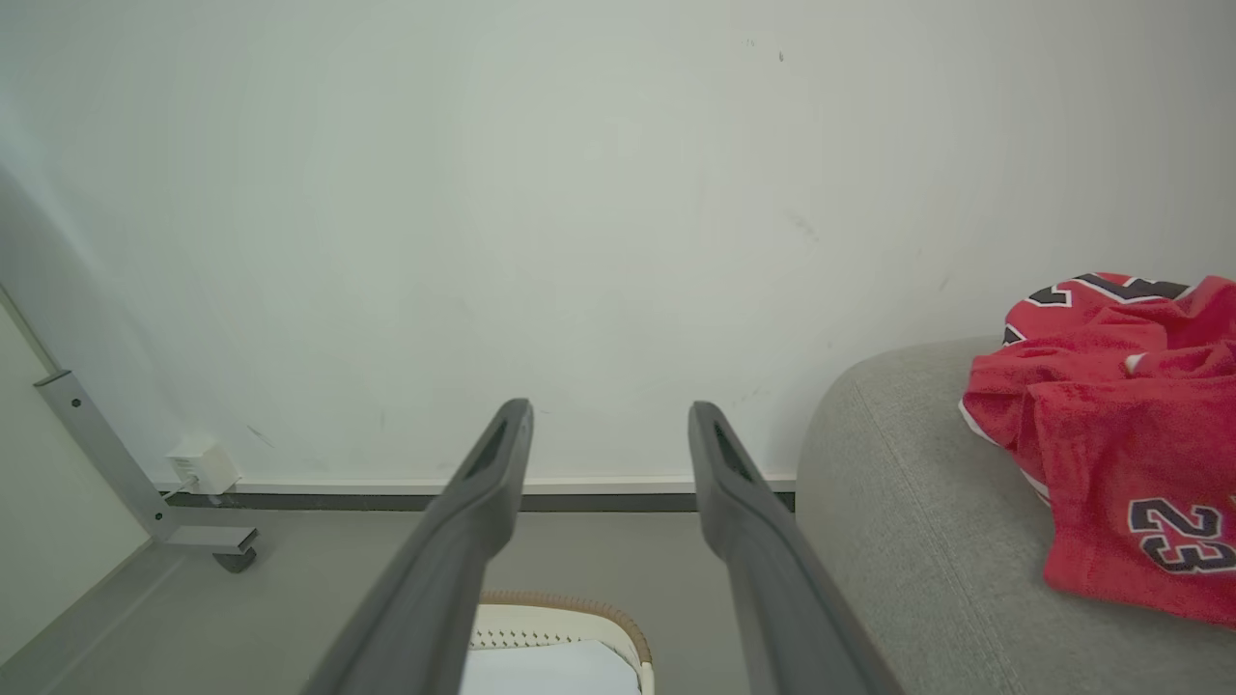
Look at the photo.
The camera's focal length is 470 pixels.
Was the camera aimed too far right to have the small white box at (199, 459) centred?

yes

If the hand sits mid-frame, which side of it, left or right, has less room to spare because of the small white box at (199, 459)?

left

